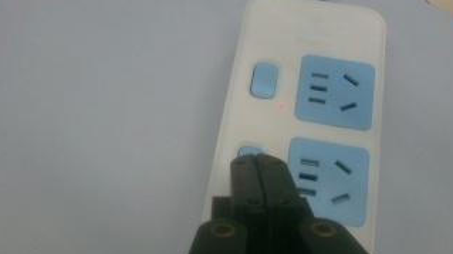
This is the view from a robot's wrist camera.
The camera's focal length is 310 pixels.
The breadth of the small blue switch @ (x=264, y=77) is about 0.011 m.
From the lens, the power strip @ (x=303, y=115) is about 0.141 m away.
